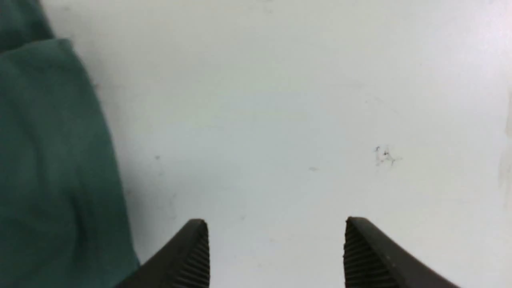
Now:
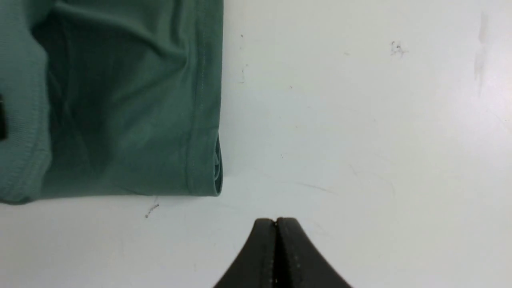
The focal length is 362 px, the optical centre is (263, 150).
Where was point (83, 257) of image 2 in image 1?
out of view
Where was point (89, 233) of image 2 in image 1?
out of view
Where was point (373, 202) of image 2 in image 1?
out of view
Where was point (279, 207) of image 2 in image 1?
out of view
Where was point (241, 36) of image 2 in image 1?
[162, 154]
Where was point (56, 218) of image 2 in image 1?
out of view
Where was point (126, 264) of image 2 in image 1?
out of view
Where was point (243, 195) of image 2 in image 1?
out of view
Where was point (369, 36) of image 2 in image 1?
[352, 138]
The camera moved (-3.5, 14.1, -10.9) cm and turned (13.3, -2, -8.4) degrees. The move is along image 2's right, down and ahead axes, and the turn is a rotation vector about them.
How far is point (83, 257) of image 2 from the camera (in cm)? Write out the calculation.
In image 1: out of view, so can't triangulate
Depth by eye ~ 33.8 cm
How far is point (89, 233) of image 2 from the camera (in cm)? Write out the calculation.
In image 1: out of view, so can't triangulate
Depth by eye ~ 33.7 cm
